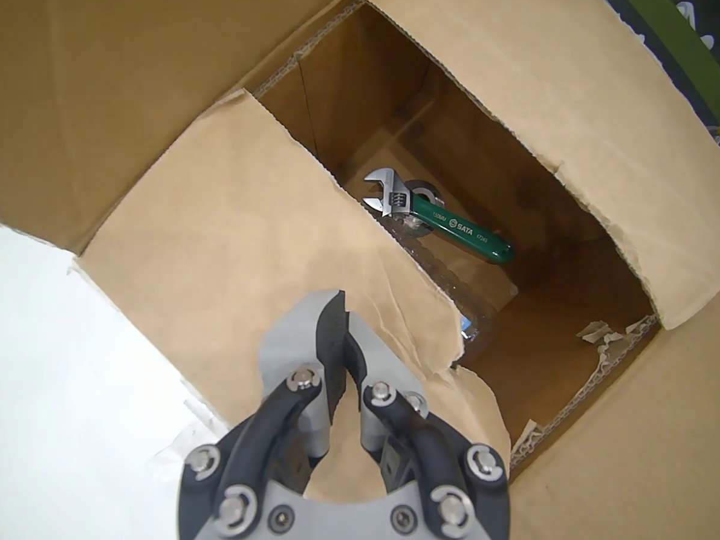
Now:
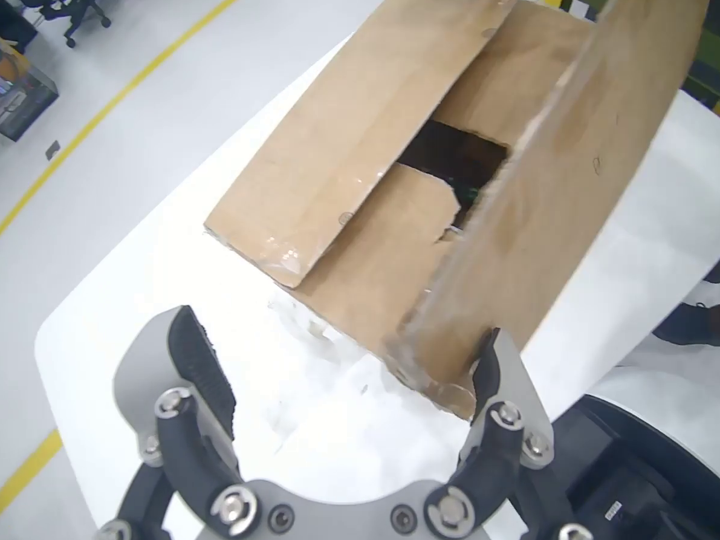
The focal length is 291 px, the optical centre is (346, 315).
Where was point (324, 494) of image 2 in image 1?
hidden
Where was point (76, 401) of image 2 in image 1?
out of view
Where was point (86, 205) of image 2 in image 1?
out of view
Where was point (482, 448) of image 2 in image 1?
on the gripper
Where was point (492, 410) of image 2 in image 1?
on the gripper
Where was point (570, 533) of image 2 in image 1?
on the gripper
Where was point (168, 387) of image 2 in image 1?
moved
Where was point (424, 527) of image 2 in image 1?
on the gripper
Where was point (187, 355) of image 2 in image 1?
on the gripper
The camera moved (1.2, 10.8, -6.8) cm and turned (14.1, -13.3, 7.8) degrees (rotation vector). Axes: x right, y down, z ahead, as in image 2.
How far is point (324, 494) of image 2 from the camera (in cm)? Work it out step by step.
Same point in image 1: hidden, so can't triangulate
Estimated depth ≈ 32.5 cm
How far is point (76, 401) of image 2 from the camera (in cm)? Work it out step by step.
Same point in image 1: out of view, so can't triangulate
Estimated depth ≈ 43.4 cm
